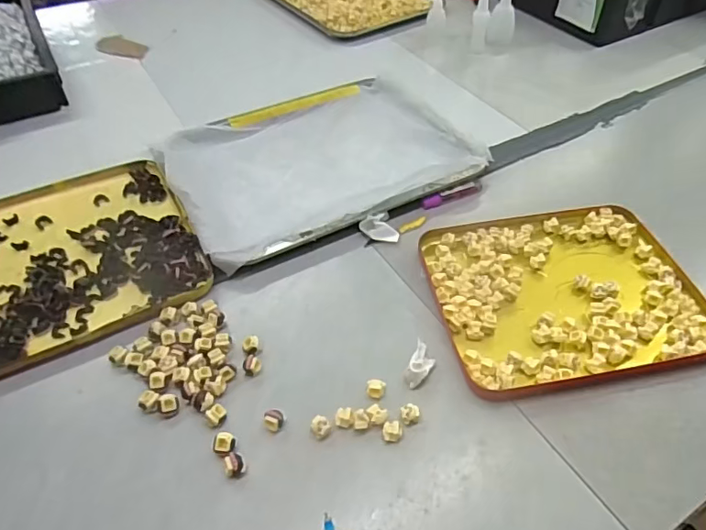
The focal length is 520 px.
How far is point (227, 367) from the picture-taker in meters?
0.450

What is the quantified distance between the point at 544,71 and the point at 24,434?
0.897 meters

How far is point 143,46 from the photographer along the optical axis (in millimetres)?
888

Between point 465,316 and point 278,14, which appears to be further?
point 278,14

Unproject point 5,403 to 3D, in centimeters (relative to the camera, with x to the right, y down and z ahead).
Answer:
(-28.0, 11.2, 43.2)

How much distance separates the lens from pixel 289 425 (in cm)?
42.3

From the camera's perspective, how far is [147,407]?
0.425 metres

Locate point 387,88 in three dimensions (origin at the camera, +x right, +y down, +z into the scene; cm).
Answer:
(4.9, -25.1, 73.9)

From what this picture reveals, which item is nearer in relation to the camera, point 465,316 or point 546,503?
point 546,503

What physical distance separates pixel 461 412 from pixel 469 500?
70 millimetres

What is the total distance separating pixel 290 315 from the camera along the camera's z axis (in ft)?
1.628

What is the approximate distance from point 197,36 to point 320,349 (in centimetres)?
68.9

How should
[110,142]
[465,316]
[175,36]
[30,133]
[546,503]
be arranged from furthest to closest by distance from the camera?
1. [175,36]
2. [110,142]
3. [30,133]
4. [465,316]
5. [546,503]

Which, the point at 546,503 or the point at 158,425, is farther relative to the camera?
the point at 158,425

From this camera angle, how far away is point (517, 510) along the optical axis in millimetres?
374

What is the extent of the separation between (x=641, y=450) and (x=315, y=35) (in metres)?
0.786

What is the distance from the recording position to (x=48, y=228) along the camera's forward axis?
1.888 ft

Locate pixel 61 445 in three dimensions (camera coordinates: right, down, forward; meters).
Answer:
(-0.224, 0.139, 0.410)

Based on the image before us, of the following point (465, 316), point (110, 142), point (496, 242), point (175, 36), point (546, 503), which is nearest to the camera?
point (546, 503)

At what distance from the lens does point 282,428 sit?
16.54 inches

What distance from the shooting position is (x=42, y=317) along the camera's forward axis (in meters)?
0.486

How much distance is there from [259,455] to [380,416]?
0.322 feet

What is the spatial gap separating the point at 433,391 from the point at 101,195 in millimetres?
435
